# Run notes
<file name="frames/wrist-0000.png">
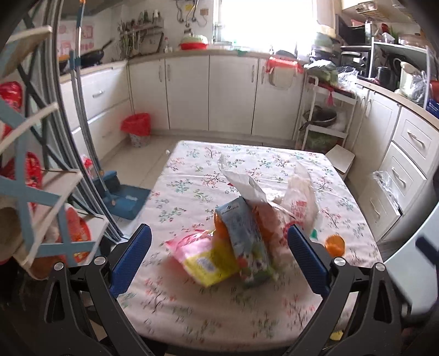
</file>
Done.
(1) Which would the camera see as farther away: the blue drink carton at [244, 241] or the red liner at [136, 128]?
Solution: The red liner
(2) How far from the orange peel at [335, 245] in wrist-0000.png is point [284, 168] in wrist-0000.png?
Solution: 25.5 cm
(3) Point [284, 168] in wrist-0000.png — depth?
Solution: 43.4 cm
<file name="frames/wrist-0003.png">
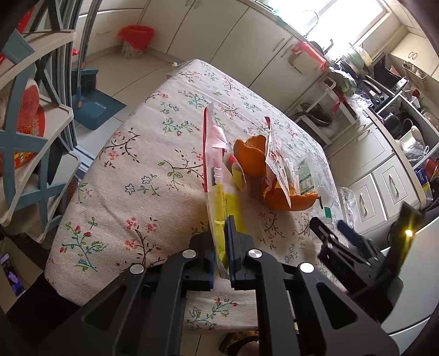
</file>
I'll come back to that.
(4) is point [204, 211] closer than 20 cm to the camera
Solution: Yes
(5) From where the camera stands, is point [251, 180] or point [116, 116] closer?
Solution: Point [251, 180]
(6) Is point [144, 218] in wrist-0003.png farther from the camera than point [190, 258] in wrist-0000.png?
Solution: No
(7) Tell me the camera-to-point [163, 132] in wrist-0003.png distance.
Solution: 18.9 cm
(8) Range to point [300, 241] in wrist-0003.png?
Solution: 21.9 cm
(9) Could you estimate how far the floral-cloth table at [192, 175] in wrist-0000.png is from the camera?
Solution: 39.8 cm
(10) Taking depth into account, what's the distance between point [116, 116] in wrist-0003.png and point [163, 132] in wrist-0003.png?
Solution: 66.0 cm
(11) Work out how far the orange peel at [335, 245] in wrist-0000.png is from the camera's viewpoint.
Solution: 22.2 cm
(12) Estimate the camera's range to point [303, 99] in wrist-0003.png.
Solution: 110.3 cm
